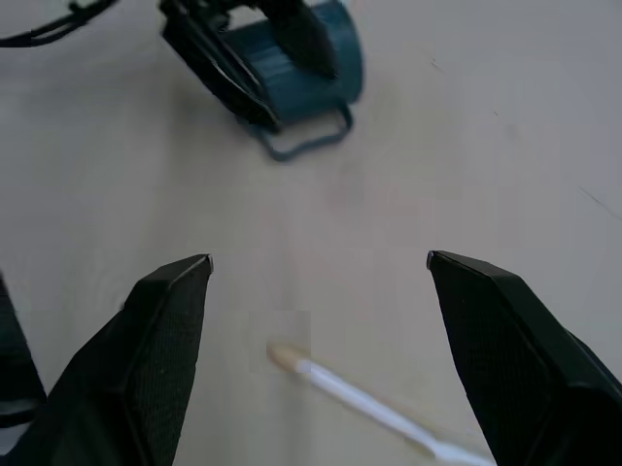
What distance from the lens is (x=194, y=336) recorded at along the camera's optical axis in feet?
0.289

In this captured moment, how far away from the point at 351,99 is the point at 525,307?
23.6cm

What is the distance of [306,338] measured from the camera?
235mm

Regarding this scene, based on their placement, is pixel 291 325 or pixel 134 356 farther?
pixel 291 325

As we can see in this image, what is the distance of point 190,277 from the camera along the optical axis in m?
0.085

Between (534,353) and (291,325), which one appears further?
(291,325)

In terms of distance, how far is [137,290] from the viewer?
75 mm

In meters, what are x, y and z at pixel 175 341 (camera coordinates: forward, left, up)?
(0.073, 0.025, -0.021)

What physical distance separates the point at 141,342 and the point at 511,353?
6.1 centimetres

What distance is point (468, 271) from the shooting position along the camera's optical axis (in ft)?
0.266

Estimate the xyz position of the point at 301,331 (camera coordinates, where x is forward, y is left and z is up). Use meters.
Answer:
(0.237, 0.003, -0.061)

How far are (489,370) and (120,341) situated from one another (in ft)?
0.213

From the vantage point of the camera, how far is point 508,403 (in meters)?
0.065

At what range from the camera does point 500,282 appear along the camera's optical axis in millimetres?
72

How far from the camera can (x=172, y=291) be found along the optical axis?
0.075 meters

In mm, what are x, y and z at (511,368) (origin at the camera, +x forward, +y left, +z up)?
(64, -35, -23)

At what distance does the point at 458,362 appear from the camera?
0.277ft

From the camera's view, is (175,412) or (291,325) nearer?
(175,412)

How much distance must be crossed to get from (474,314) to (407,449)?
16.9 cm

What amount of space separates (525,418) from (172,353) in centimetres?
6.2
